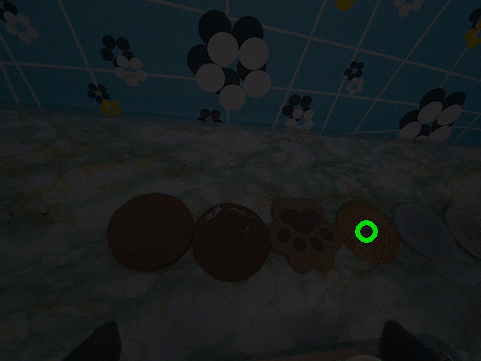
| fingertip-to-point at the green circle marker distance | 39.1 centimetres. |
